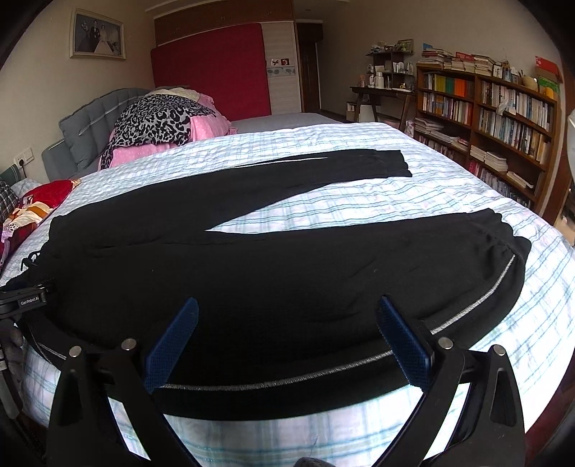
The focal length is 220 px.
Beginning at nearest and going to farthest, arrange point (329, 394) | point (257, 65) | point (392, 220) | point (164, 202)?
point (329, 394), point (392, 220), point (164, 202), point (257, 65)

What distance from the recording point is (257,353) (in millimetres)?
137

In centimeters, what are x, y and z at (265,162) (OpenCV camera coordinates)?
(-4.3, -16.3, 47.9)

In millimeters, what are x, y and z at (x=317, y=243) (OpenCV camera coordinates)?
(34, 9, 230)

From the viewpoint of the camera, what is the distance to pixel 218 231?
276mm

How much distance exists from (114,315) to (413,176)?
0.52m

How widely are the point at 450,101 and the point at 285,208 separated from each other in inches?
91.73

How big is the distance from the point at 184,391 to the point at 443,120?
267.5 cm

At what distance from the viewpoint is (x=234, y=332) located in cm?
15.2

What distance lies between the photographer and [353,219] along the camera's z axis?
0.29 meters

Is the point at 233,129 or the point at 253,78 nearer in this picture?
the point at 233,129

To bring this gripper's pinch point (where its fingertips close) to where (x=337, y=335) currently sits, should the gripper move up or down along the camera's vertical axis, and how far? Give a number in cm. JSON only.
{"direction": "down", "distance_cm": 3.5}

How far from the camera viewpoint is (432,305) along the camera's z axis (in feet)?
0.48

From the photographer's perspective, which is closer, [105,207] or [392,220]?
[392,220]

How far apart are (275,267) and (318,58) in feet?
20.44

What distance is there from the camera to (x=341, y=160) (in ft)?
1.44

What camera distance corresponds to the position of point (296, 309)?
16.6 centimetres

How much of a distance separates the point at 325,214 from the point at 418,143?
1.768 feet

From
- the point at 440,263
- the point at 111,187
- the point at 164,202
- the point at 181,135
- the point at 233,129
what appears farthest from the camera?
the point at 233,129

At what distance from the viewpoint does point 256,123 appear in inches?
81.92

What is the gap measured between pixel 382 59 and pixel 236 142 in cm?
320.4

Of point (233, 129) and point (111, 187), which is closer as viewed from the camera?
point (111, 187)

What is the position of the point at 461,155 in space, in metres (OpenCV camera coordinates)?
(1.680, -0.758, 1.493)

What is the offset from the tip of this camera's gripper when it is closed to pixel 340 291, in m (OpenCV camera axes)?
(0.045, 0.011, 0.047)

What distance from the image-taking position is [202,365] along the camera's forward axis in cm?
12.8

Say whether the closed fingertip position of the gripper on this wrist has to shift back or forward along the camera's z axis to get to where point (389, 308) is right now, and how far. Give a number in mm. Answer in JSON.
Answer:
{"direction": "back", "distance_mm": 37}

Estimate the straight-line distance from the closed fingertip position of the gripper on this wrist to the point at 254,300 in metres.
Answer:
0.06
